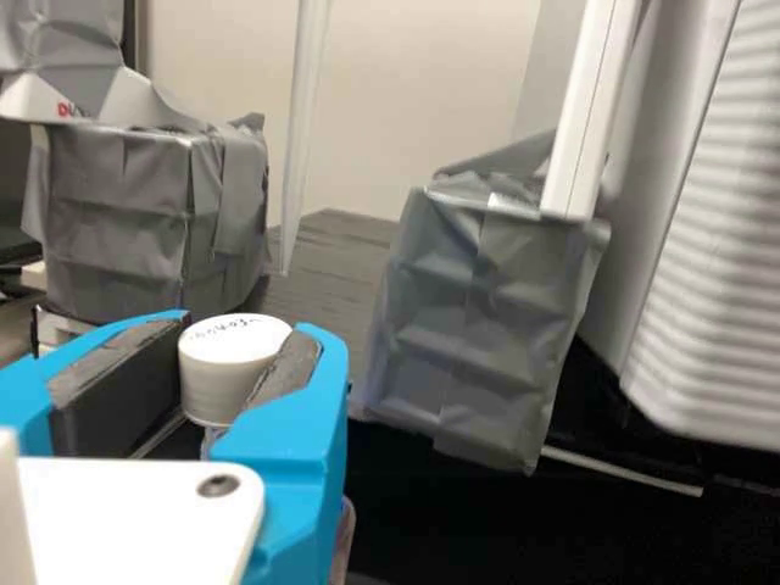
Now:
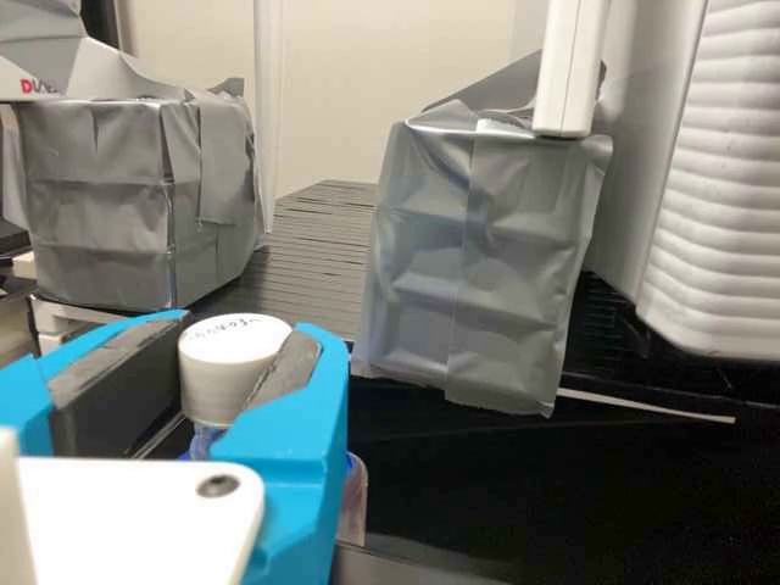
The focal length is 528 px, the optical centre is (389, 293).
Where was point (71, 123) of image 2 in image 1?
[102, 150]
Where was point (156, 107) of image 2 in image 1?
[187, 145]
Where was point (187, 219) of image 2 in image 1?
[201, 249]
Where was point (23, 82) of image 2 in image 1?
[60, 106]
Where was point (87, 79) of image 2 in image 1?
[119, 107]
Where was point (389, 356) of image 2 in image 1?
[385, 402]
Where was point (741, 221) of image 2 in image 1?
[722, 314]
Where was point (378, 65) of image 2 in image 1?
[388, 105]
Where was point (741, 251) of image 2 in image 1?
[720, 342]
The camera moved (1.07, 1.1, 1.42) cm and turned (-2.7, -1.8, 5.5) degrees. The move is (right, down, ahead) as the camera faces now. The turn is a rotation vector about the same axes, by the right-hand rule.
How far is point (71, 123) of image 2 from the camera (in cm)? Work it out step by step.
In image 1: (102, 150)
Lens distortion: small
Corrected for the turn = (102, 150) rotated by (2.7, 1.8, -5.5) degrees = (106, 153)
Shift in x = 106 − 71 = 35 px
Pixels from centre = 106 − 389 = -283 px
Depth = (focal length × move right − pixels from centre × move ahead) / shift = (528 × 1.07 − (-283) × 1.42) / 35 = (564.96 − (-401.86)) / 35 = 966.82 / 35 = 27.6 cm
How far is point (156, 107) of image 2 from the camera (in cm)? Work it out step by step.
In image 1: (187, 145)
Lens distortion: small
Corrected for the turn = (187, 145) rotated by (2.7, 1.8, -5.5) degrees = (189, 139)
Shift in x = 189 − 156 = 33 px
Pixels from centre = 189 − 389 = -200 px
Depth = (focal length × move right − pixels from centre × move ahead) / shift = (528 × 1.07 − (-200) × 1.42) / 33 = (564.96 − (-284)) / 33 = 848.96 / 33 = 25.7 cm
